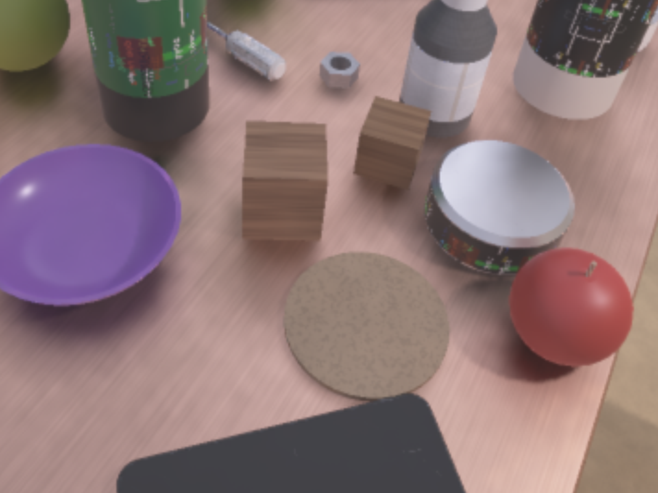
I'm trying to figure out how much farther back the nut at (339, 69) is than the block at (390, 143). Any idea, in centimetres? 9.4 centimetres
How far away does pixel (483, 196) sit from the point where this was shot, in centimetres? 43.8 centimetres
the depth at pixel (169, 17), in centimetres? 41.6 centimetres
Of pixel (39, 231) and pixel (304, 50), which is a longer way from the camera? pixel (304, 50)
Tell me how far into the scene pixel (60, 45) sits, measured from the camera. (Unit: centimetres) 50.6 centimetres
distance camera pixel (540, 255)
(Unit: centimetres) 40.2 centimetres
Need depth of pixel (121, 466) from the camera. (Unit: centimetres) 36.3 centimetres
